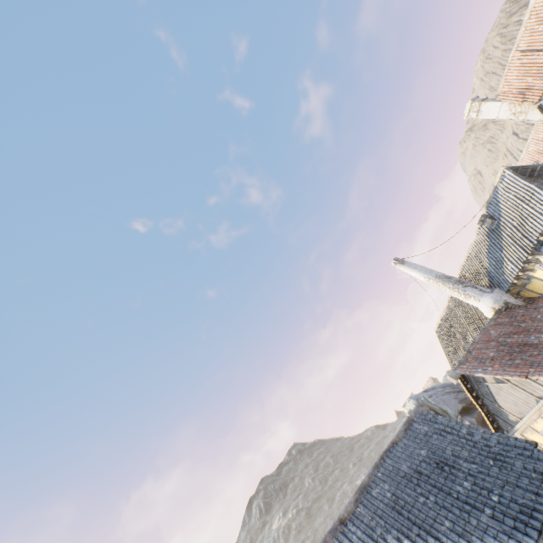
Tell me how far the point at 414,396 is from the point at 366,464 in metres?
72.6

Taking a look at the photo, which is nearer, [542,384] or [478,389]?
[542,384]

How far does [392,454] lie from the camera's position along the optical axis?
8.93 metres

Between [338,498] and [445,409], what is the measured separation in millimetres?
69313

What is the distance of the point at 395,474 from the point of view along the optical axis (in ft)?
27.1

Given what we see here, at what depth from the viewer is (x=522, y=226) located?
13688mm

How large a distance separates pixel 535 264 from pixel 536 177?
5530 millimetres

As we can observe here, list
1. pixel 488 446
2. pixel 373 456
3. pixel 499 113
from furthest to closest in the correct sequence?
1. pixel 373 456
2. pixel 499 113
3. pixel 488 446

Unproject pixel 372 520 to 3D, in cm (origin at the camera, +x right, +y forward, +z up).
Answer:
(279, 746, -684)

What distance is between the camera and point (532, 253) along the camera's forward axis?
13.6 m

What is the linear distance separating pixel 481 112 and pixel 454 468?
26674mm

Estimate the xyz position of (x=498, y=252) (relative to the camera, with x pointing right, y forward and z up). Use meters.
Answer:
(12.94, 15.48, 1.09)

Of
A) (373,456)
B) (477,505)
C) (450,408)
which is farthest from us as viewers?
(373,456)

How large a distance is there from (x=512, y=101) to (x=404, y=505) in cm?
2686

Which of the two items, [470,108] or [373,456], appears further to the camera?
[373,456]

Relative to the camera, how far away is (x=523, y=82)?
19.3m

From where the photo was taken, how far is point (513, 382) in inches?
423

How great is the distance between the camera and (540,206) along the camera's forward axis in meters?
12.7

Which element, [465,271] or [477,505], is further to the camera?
[465,271]

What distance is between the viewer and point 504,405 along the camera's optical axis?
37.6 ft

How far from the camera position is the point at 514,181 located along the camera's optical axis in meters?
14.4

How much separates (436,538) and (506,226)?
49.5 ft

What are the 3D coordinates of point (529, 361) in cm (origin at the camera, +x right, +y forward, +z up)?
(1010, 1062, -350)
